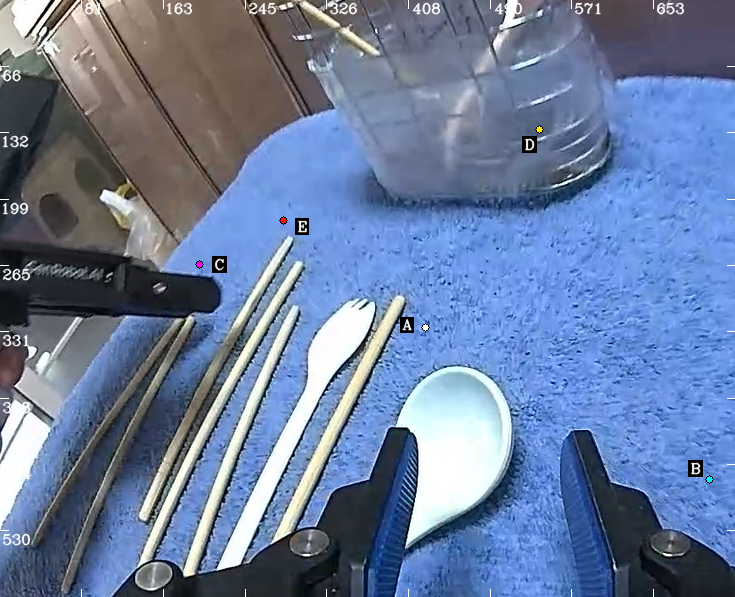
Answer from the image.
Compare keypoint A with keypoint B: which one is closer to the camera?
keypoint B
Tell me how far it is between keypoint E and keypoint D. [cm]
19.8 cm
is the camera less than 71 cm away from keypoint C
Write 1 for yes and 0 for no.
1
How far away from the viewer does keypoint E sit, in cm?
35.9 cm
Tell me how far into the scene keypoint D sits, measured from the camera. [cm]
21.5 cm
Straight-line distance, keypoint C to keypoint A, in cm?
21.9 cm
